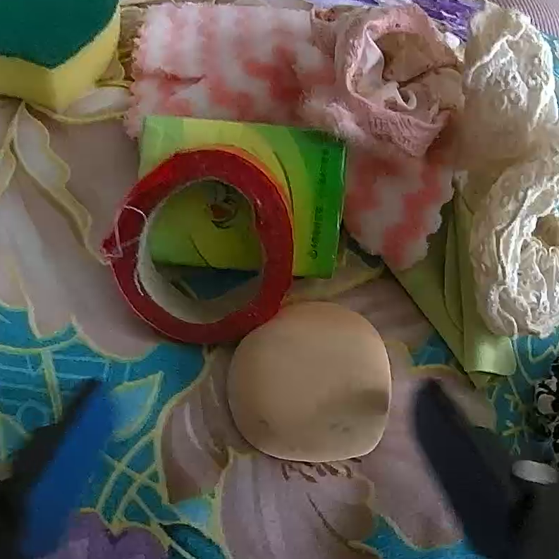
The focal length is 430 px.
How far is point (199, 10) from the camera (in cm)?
19.3
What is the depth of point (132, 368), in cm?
12.8
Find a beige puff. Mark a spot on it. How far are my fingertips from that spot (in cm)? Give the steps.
Where the fingertips would meet: pixel (258, 382), depth ≈ 13.1 cm
Beige puff: pixel (309, 381), depth ≈ 12.1 cm
Forward = object depth - fingertip depth = 12.1 - 13.1 = -1.0 cm
Right of the fingertips ≈ 1.5 cm
Down from the fingertips ≈ -0.3 cm
Distance = √(forward² + right² + down²) = √((-1.0)² + 1.5² + (-0.3)²) = 1.8 cm
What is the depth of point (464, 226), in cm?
14.2
